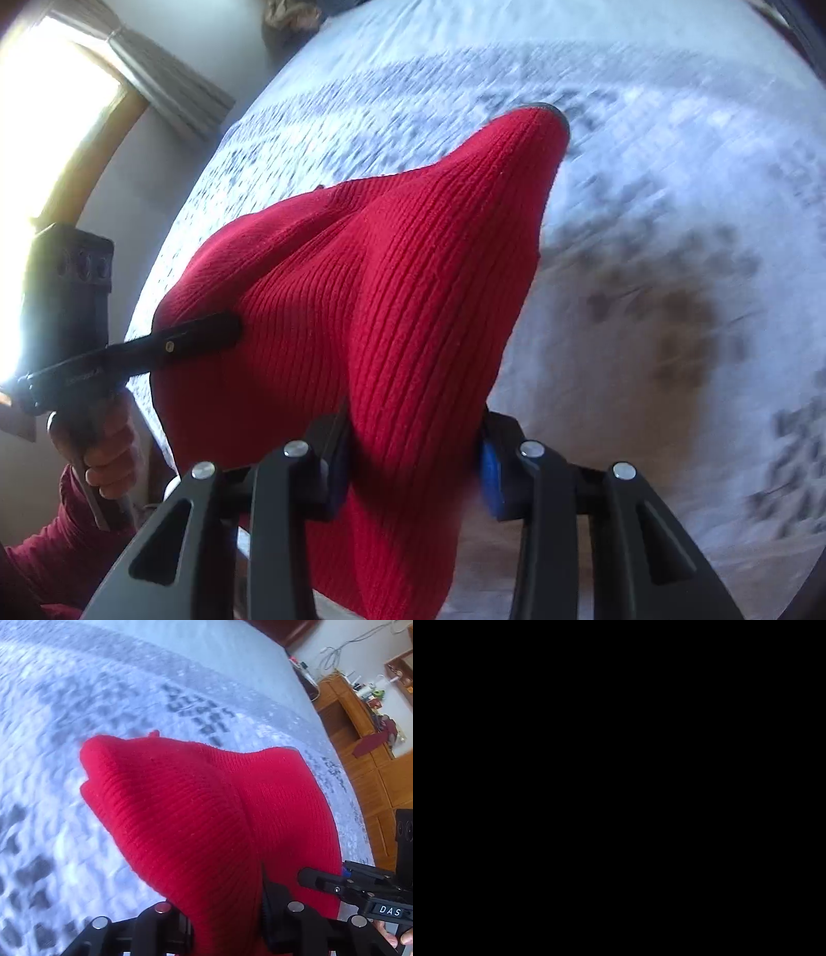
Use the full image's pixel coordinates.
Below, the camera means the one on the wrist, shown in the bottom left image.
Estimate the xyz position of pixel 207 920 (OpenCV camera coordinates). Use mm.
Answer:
(-1, 48, 66)

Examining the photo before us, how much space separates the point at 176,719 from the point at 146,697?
74 millimetres

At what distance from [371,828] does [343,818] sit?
47.25 inches

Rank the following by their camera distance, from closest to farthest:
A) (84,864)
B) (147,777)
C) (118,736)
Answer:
(147,777) → (84,864) → (118,736)

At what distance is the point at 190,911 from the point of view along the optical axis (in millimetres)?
67

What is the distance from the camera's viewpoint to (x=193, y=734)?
0.385m

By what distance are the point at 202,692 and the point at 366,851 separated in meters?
0.762

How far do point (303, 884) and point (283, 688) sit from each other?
90.0 cm

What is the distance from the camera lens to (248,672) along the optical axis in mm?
691

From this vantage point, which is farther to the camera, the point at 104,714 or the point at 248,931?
the point at 104,714

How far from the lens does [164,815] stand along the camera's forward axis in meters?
0.078

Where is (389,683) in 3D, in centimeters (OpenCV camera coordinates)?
(211.4, -137.4, 159.9)

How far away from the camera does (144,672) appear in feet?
1.267

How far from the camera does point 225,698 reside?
0.511 metres

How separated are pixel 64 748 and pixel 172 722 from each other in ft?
0.650

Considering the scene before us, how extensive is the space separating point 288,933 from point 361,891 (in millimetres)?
116

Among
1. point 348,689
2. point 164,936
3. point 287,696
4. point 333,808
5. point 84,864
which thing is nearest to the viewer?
point 164,936

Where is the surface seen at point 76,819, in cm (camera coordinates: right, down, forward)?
(-14.1, 2.9, 19.5)

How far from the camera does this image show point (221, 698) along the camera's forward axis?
501 mm

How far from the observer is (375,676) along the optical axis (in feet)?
5.281

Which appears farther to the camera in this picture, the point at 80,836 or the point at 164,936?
the point at 80,836

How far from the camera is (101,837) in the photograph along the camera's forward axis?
203 millimetres

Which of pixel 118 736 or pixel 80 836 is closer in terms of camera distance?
pixel 80 836
